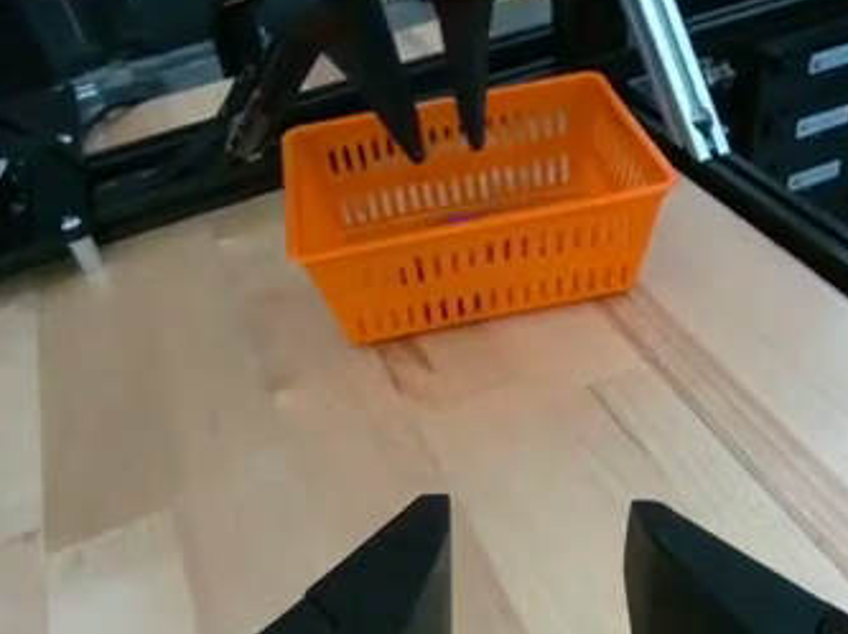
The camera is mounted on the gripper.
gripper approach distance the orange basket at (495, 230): 8.4 in.
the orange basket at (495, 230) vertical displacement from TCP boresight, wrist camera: Up 0.2 in.
